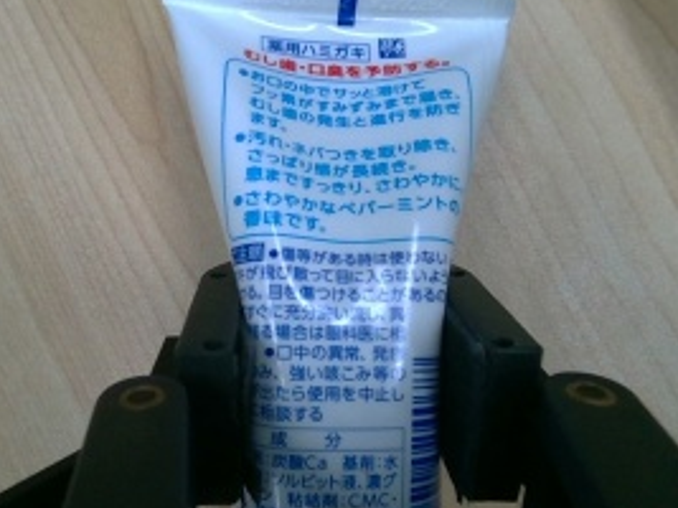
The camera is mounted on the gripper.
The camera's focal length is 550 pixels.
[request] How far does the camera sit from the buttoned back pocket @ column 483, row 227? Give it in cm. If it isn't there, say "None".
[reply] None
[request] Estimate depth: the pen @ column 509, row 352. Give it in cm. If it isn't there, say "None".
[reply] None
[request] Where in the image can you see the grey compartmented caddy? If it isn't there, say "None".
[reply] None
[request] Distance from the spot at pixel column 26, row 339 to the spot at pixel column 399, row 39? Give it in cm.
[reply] Approximately 9.4cm
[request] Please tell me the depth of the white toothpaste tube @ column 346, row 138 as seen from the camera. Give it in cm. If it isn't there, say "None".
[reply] Approximately 7.8cm
